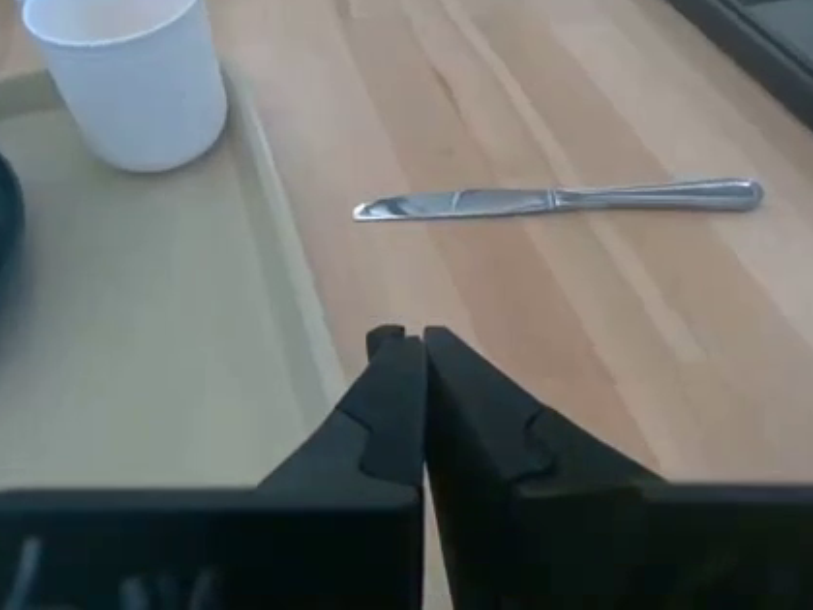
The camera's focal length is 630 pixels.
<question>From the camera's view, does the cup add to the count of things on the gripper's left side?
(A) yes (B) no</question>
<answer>A</answer>
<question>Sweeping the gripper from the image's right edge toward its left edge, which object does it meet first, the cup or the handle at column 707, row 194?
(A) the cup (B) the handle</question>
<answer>B</answer>
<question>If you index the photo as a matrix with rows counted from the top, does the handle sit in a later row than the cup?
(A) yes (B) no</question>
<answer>A</answer>
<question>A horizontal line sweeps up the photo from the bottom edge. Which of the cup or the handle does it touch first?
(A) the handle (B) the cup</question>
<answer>A</answer>
